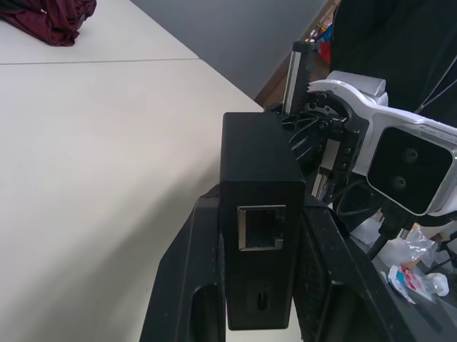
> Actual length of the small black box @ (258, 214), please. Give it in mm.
I'd put the small black box @ (258, 214) at 71 millimetres.
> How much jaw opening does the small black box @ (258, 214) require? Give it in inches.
I'd estimate 0.8 inches.
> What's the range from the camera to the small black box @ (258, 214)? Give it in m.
It's about 0.069 metres away.
